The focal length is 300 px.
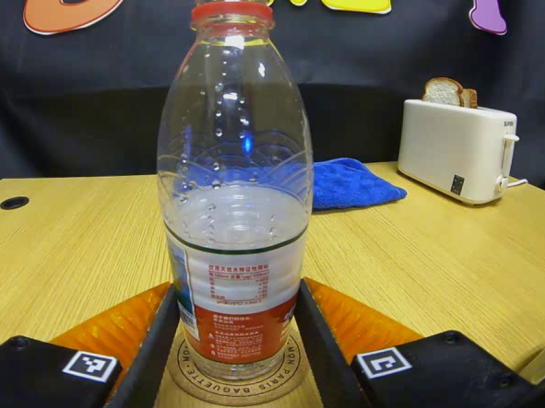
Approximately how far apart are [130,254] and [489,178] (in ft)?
1.486

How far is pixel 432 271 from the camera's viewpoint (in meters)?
0.237

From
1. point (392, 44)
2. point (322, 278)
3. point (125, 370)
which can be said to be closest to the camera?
point (125, 370)

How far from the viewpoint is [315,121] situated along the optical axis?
47.9 centimetres

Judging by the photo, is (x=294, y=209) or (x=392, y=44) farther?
(x=392, y=44)

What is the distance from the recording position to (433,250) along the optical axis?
0.269 m

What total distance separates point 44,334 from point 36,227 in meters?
0.198

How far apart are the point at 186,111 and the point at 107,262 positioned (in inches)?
8.51

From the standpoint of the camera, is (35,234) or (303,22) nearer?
(35,234)

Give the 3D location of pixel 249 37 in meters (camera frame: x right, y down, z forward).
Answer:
(-0.007, -0.068, 0.090)

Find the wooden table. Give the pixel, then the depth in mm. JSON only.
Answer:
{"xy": [481, 253], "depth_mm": 252}

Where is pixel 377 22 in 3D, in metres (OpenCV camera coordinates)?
(0.204, -0.360, 0.413)

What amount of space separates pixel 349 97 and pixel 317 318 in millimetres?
455

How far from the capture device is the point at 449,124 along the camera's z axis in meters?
0.352

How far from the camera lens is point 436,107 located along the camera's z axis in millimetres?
369

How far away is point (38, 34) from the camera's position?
1.058ft

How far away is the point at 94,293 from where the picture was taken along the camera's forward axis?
0.196 meters

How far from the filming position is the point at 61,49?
347mm

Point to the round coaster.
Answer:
(238, 391)
